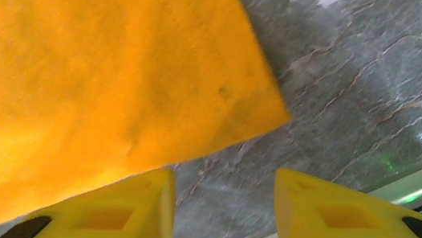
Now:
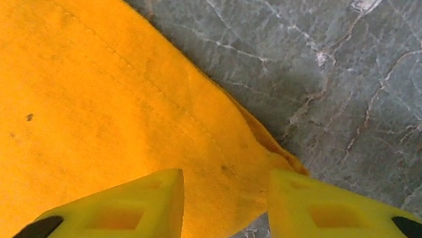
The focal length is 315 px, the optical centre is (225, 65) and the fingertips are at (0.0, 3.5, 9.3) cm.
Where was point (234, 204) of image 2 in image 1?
[217, 127]
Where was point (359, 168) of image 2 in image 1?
[327, 125]
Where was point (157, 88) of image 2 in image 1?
out of view
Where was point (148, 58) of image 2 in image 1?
out of view
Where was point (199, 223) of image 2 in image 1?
[172, 138]
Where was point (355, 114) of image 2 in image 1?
[345, 76]
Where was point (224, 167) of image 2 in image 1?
[223, 89]
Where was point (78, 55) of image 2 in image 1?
out of view
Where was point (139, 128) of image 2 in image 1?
[149, 27]
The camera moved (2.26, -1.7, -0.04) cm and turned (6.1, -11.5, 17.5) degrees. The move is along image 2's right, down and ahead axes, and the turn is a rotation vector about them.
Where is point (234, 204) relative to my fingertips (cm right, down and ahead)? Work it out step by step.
Match in image 1: (217, 127)
Lens distortion: small
Without the rotation = (217, 127) rotated by (-6.1, 11.5, -17.5) degrees = (306, 154)
Parallax in x = 306 - 234 = 72 px
Pixels from centre = 306 - 225 = 81 px
Depth = (focal length * move right - pixels from centre * move ahead) / parallax = (315 * 2.26 - 81 * (-0.04)) / 72 = (711.9 - (-3.24)) / 72 = 715.14 / 72 = 9.9 cm
Right of the camera = (x - centre x) * depth / focal length = (234 - 225) * 9.9 / 315 = 0.3 cm
Down from the camera = (y - centre y) * depth / focal length = (204 - 65) * 9.9 / 315 = 4.4 cm
Offset = (right, down, depth) - fingertips = (0.3, 4.4, 9.9) - (0.0, 3.5, 9.3) = (0.3, 0.9, 0.6) cm
Between the fingers? maybe
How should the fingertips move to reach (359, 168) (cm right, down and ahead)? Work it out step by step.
Match in image 1: (327, 125)
Lens distortion: small
Without the rotation = (327, 125) rotated by (-6.1, 11.5, -17.5) degrees = (426, 120)
Parallax in x = 426 - 359 = 67 px
Pixels from centre = 426 - 225 = 201 px
Depth = (focal length * move right - pixels from centre * move ahead) / parallax = (315 * 2.26 - 201 * (-0.04)) / 67 = (711.9 - (-8.04)) / 67 = 719.94 / 67 = 10.7 cm
Right of the camera = (x - centre x) * depth / focal length = (359 - 225) * 10.7 / 315 = 4.6 cm
Down from the camera = (y - centre y) * depth / focal length = (168 - 65) * 10.7 / 315 = 3.5 cm
Offset = (right, down, depth) - fingertips = (4.6, 3.5, 10.7) - (0.0, 3.5, 9.3) = (4.6, 0.0, 1.4) cm
Between the fingers? maybe
